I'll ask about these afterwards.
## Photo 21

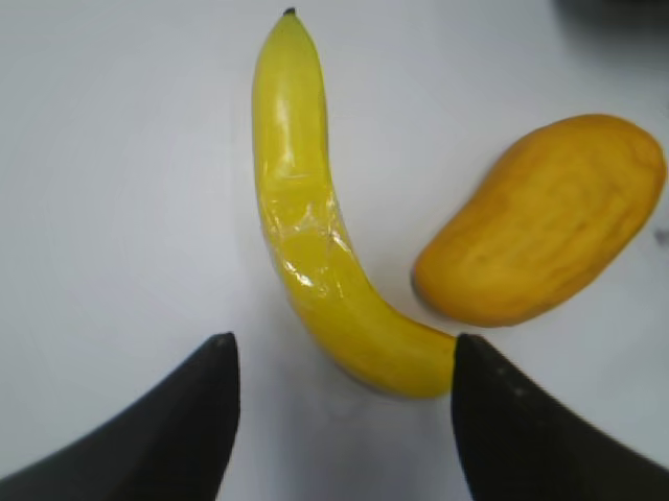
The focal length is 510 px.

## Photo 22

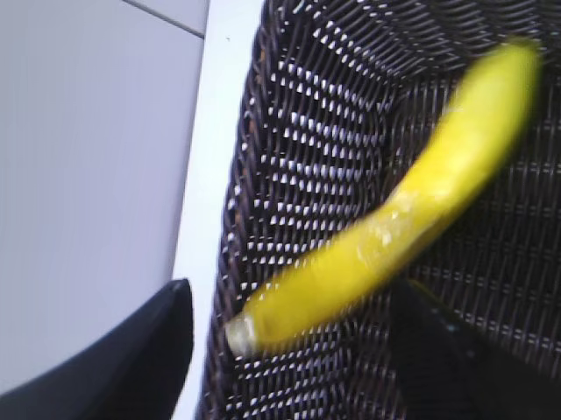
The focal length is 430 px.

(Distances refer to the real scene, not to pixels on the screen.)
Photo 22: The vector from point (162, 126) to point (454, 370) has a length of 0.357 m.
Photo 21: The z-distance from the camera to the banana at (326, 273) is 0.230 m.
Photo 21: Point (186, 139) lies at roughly 0.261 m from the camera.
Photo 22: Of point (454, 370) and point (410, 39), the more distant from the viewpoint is point (410, 39).
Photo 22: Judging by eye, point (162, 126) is 0.395 m from the camera.
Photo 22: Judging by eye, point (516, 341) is 0.206 m from the camera.
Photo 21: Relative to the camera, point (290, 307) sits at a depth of 0.259 m.
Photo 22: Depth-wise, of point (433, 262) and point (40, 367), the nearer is point (433, 262).
